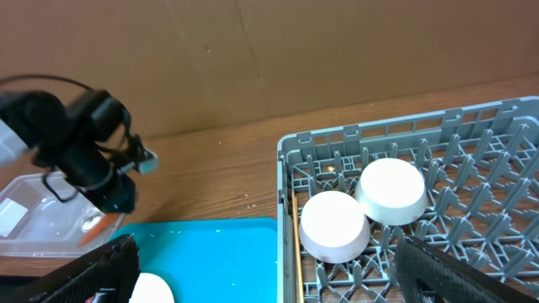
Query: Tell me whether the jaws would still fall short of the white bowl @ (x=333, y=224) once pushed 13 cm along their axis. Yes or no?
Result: Yes
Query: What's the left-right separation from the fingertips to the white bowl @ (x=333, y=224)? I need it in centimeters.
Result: I'd say 10.2 cm right.
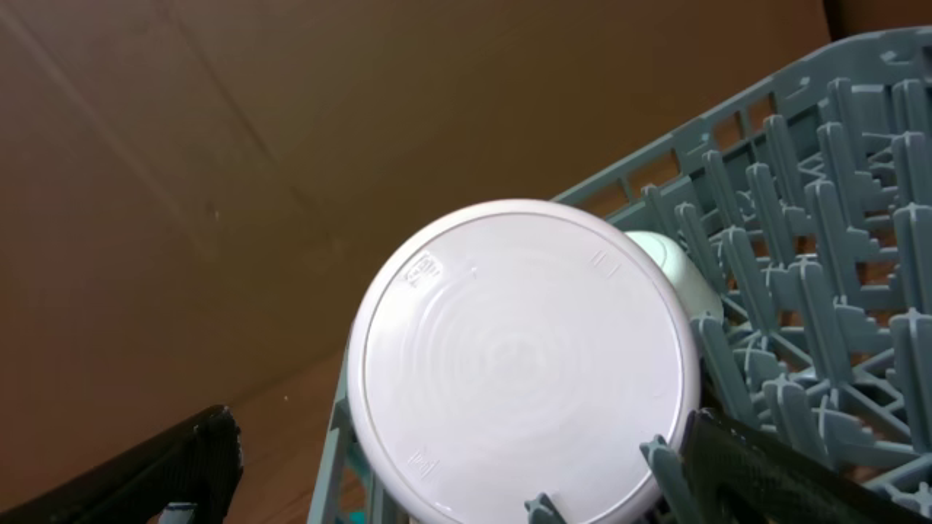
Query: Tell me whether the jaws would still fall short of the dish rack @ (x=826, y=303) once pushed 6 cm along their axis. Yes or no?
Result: Yes
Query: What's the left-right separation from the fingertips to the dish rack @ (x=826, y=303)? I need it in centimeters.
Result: I'd say 17.3 cm right.
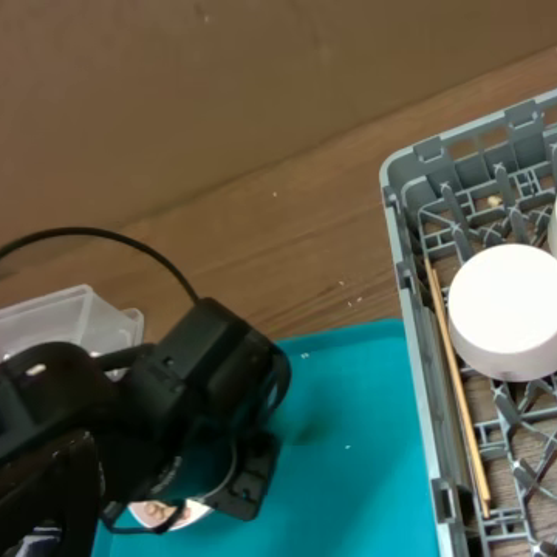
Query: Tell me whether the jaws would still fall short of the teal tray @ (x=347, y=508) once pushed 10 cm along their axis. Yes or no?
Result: Yes
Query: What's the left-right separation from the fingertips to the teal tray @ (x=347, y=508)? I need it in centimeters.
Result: I'd say 0.7 cm right.
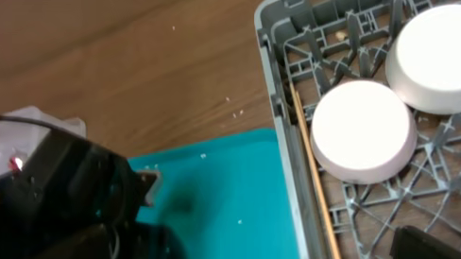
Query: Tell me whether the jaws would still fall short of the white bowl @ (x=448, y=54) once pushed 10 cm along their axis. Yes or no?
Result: Yes
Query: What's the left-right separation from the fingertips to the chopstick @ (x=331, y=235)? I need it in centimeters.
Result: I'd say 9.4 cm right.
